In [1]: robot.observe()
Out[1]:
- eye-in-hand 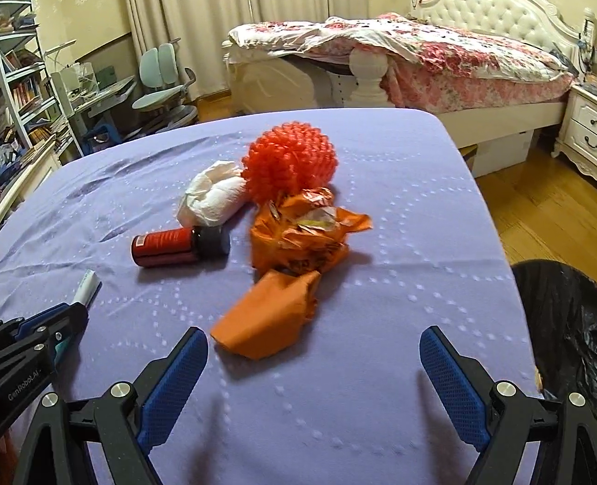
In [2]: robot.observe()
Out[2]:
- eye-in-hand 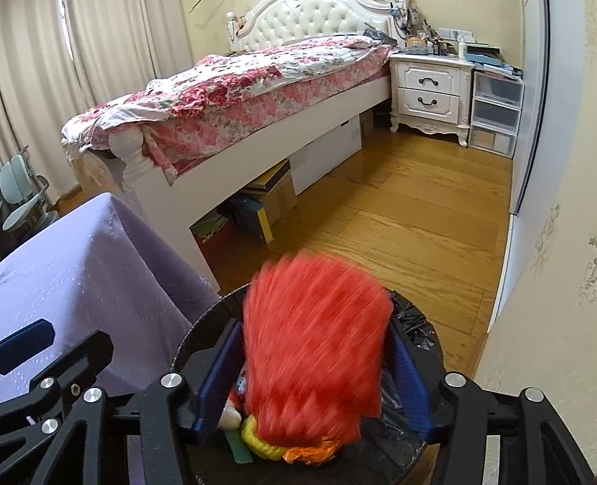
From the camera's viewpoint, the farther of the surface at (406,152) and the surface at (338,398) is the surface at (406,152).
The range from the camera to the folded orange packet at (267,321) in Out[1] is 12 cm.
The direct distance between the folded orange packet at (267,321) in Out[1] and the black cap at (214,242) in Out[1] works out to 7 cm.
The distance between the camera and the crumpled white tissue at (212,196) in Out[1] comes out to 19 cm.
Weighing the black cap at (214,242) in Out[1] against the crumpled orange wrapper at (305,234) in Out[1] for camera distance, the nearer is the crumpled orange wrapper.
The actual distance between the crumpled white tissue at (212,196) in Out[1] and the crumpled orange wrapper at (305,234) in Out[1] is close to 8 cm.
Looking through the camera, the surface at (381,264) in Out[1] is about 16 cm away.
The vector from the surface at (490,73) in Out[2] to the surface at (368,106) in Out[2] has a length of 80 cm.
